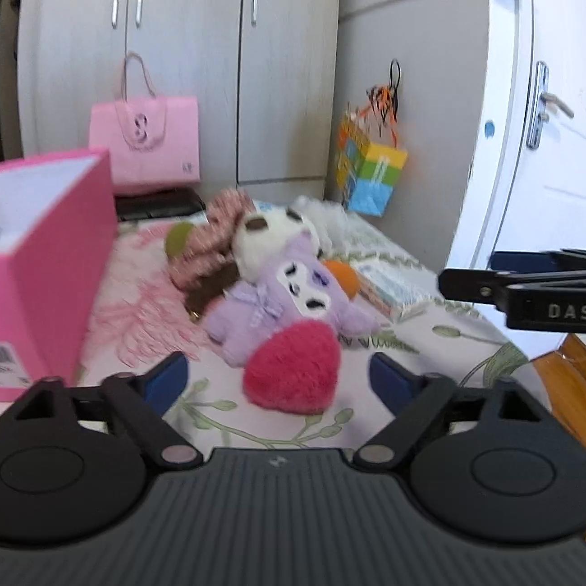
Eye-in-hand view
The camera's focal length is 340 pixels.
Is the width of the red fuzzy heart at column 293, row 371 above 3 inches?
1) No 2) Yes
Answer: 1)
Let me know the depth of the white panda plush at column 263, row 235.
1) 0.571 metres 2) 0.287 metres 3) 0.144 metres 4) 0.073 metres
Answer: 2)
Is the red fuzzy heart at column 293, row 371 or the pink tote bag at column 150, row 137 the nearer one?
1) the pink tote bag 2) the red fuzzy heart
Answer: 2)
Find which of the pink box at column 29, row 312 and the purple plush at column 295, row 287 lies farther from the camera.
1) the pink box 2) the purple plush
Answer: 2)
